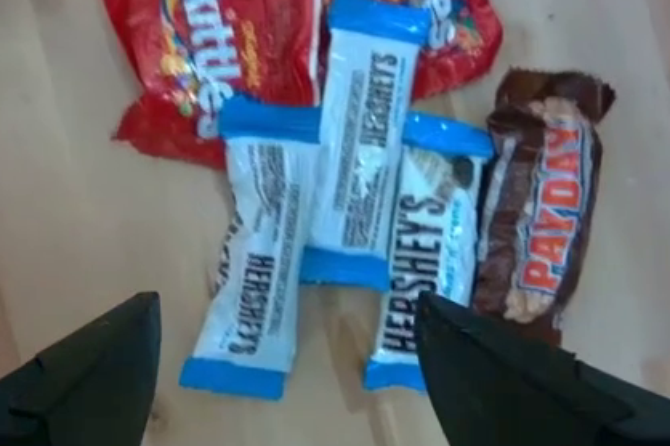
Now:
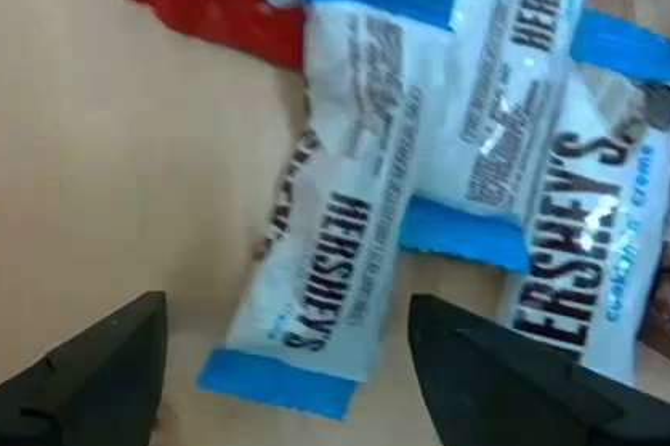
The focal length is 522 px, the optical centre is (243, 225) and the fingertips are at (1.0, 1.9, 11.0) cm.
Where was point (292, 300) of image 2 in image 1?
[234, 321]
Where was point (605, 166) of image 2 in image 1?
[431, 215]
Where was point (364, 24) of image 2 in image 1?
[258, 151]
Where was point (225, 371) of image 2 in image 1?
[195, 372]
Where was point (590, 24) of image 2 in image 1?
[414, 124]
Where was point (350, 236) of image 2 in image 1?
[263, 279]
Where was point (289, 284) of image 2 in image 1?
[231, 312]
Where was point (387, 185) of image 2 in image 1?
[283, 245]
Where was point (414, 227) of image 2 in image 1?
[311, 267]
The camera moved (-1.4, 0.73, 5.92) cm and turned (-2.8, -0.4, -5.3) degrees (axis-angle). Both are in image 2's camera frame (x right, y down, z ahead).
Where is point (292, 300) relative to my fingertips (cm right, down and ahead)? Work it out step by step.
In image 1: (234, 321)
Lens distortion: small
Without the rotation = (234, 321) rotated by (2.8, 0.4, 5.3) degrees = (230, 294)
Parallax in x = 230 - 292 = -62 px
Pixels from centre = 230 - 243 = -13 px
Depth = (focal length * move right - pixels from centre * move ahead) / parallax = (522 * (-1.4) - (-13) * 5.92) / (-62) = (-730.8 - (-76.96)) / (-62) = -653.84 / (-62) = 10.5 cm
Right of the camera = (x - centre x) * depth / focal length = (292 - 243) * 10.5 / 522 = 1.0 cm
Down from the camera = (y - centre y) * depth / focal length = (300 - 225) * 10.5 / 522 = 1.5 cm
Offset = (right, down, depth) - fingertips = (1.0, 1.5, 10.5) - (1.0, 1.9, 11.0) = (0.0, -0.4, -0.5) cm
Is that point where the fingertips would close? yes
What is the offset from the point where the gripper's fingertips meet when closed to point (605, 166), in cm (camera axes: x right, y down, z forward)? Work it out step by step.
In image 1: (431, 215)
Lens distortion: small
Without the rotation = (431, 215) rotated by (2.8, 0.4, 5.3) degrees = (437, 207)
Parallax in x = 437 - 605 = -168 px
Pixels from centre = 437 - 243 = 194 px
Depth = (focal length * move right - pixels from centre * move ahead) / parallax = (522 * (-1.4) - 194 * 5.92) / (-168) = (-730.8 - 1148.48) / (-168) = -1879.28 / (-168) = 11.2 cm
Right of the camera = (x - centre x) * depth / focal length = (605 - 243) * 11.2 / 522 = 7.8 cm
Down from the camera = (y - centre y) * depth / focal length = (166 - 225) * 11.2 / 522 = -1.3 cm
Offset = (right, down, depth) - fingertips = (7.8, -1.3, 11.2) - (1.0, 1.9, 11.0) = (6.8, -3.2, 0.2) cm
Is that point where the fingertips would close? no
